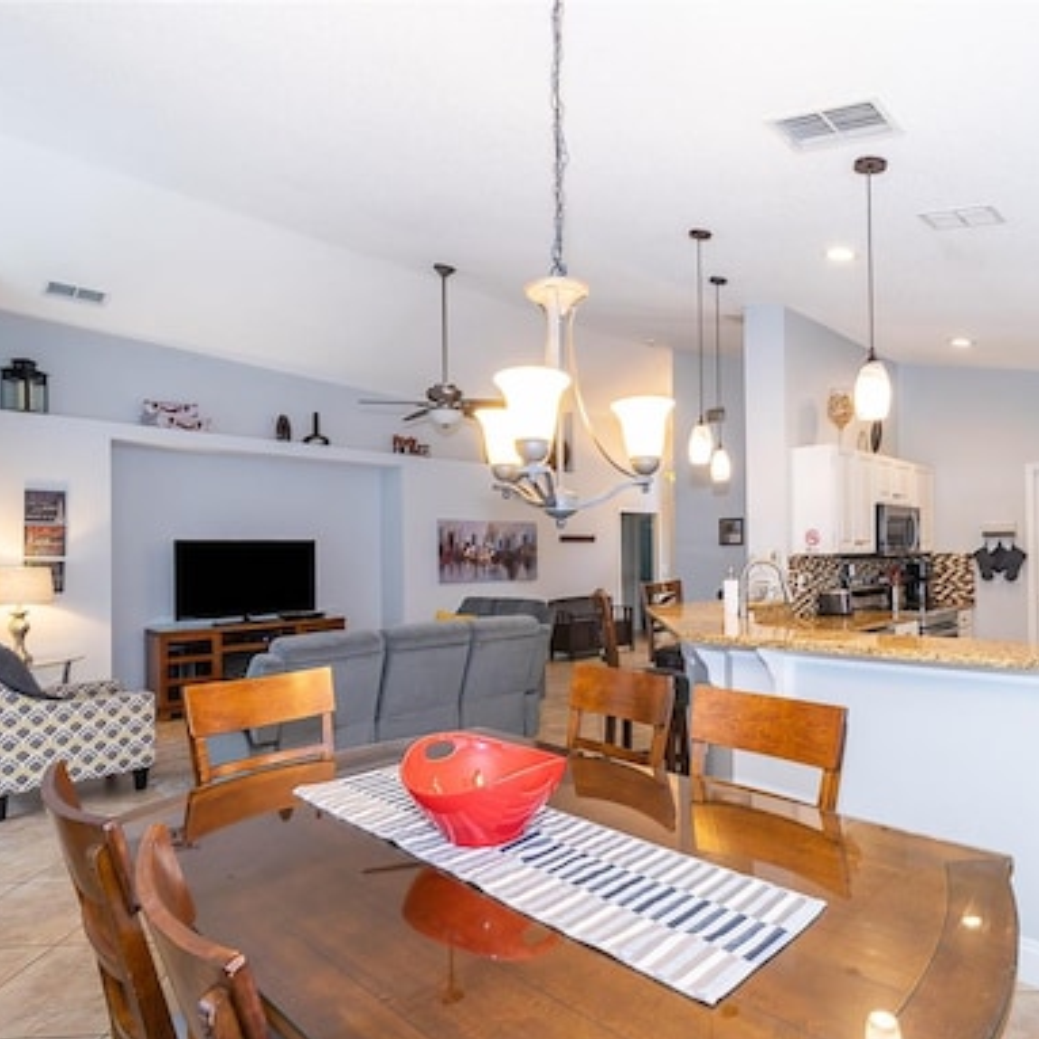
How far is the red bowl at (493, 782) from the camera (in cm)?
155.4
